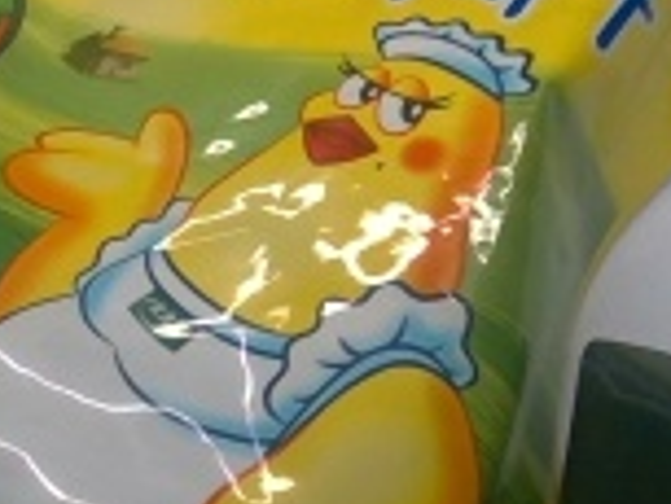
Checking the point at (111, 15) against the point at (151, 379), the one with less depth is the point at (151, 379).
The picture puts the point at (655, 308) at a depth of 13 centimetres.
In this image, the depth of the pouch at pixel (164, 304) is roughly 10 centimetres.
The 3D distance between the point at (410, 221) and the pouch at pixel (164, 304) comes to 3 centimetres.
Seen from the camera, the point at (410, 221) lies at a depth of 10 centimetres.
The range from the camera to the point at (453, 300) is 10 centimetres.
